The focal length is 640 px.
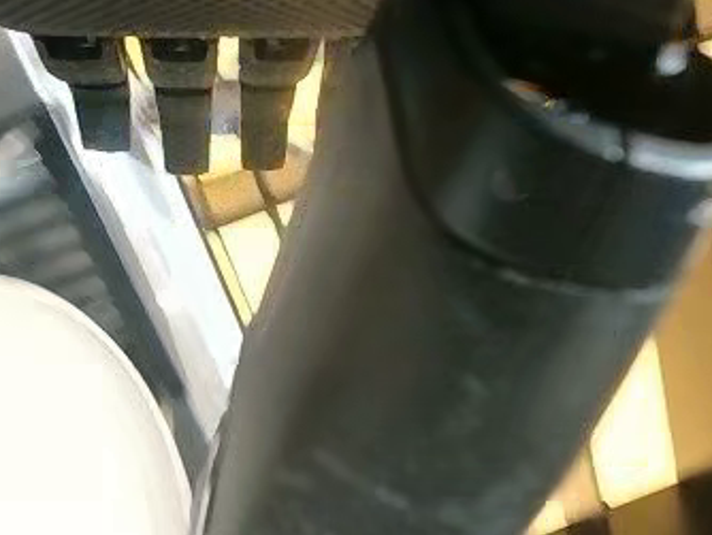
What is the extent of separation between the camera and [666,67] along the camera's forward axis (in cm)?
5.7

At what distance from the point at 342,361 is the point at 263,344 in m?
0.013

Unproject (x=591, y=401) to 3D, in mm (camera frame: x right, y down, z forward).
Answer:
(21, 12, 64)

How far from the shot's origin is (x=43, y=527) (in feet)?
0.677

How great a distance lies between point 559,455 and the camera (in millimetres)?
68

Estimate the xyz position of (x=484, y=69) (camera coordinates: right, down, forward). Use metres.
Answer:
(0.009, -0.015, 0.049)

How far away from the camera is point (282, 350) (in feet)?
0.228

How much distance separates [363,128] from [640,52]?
0.023m

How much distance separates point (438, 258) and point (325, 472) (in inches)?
1.14

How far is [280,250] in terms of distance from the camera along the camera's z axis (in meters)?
0.072

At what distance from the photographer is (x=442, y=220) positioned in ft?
0.174

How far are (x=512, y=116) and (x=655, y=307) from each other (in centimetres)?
2.2

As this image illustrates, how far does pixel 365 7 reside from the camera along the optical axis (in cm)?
7.5

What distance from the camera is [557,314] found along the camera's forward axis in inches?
2.22

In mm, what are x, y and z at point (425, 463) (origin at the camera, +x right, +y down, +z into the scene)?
(6, 19, 67)

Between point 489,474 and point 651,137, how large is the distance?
3.5 centimetres

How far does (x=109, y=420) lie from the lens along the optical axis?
235 mm
